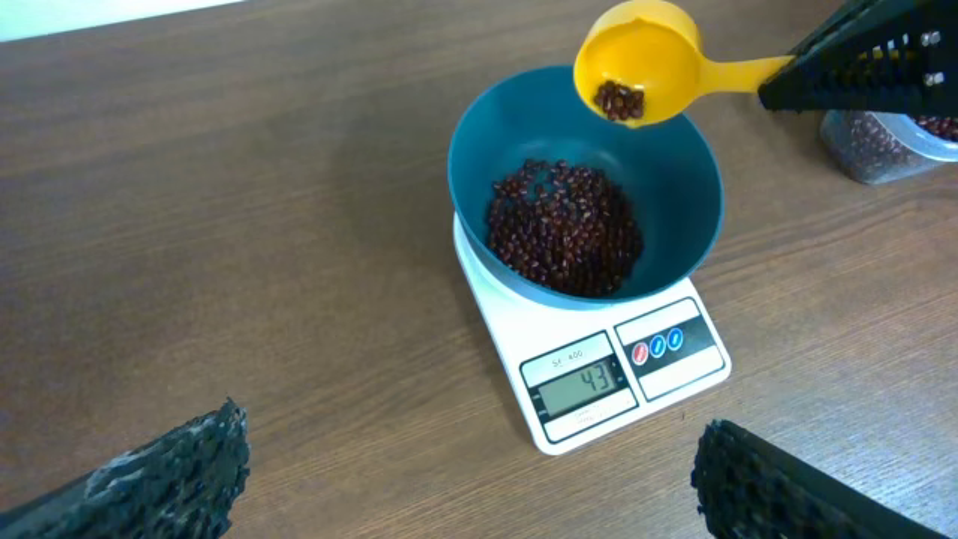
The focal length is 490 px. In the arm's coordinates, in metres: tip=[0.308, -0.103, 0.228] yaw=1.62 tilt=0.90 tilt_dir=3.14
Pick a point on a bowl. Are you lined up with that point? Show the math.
Bowl: pixel (527, 120)
Spot straight below the gripper: (453, 483)
Gap right in the picture ≈ 0.045 m
Gap up in the picture ≈ 0.238 m
Picture right, in the arm's axes = (cos(yaw), sin(yaw)) = (cos(1.62), sin(1.62)) = (-0.049, 0.999)
Picture up, in the arm's axes = (-sin(yaw), cos(yaw)) = (-0.999, -0.049)
Move = gap right · picture right + gap up · picture up = 0.045 · (-0.049, 0.999) + 0.238 · (-0.999, -0.049) = (-0.240, 0.033) m
Target = tip + move = (0.308, -0.103) + (-0.240, 0.033) = (0.068, -0.070) m
Length of the move = √((-0.240)² + 0.033²) = 0.242 m
Lined up (within 0.02 m)? 0.242 ≥ 0.02, so no
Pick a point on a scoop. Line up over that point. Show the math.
Scoop: pixel (639, 53)
Spot straight below the gripper: (453, 483)
Gap right in the picture ≈ 0.087 m
Gap up in the picture ≈ 0.197 m
Picture right, in the arm's axes = (cos(yaw), sin(yaw)) = (cos(1.62), sin(1.62)) = (-0.049, 0.999)
Picture up, in the arm's axes = (-sin(yaw), cos(yaw)) = (-0.999, -0.049)
Move = gap right · picture right + gap up · picture up = 0.087 · (-0.049, 0.999) + 0.197 · (-0.999, -0.049) = (-0.201, 0.077) m
Target = tip + move = (0.308, -0.103) + (-0.201, 0.077) = (0.107, -0.026) m
Length of the move = √((-0.201)² + 0.077²) = 0.215 m
Already lined up (within 0.02 m)? 0.215 ≥ 0.02, so no
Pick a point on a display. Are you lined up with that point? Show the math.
Display: pixel (587, 382)
Spot straight below the gripper: (453, 483)
Gap right in the picture ≈ 0.088 m
Gap up in the picture ≈ 0.063 m
Picture right, in the arm's axes = (cos(yaw), sin(yaw)) = (cos(1.62), sin(1.62)) = (-0.049, 0.999)
Picture up, in the arm's axes = (-sin(yaw), cos(yaw)) = (-0.999, -0.049)
Move = gap right · picture right + gap up · picture up = 0.088 · (-0.049, 0.999) + 0.063 · (-0.999, -0.049) = (-0.067, 0.085) m
Target = tip + move = (0.308, -0.103) + (-0.067, 0.085) = (0.241, -0.018) m
Length of the move = √((-0.067)² + 0.085²) = 0.108 m
Lined up (within 0.02 m)? 0.108 ≥ 0.02, so no
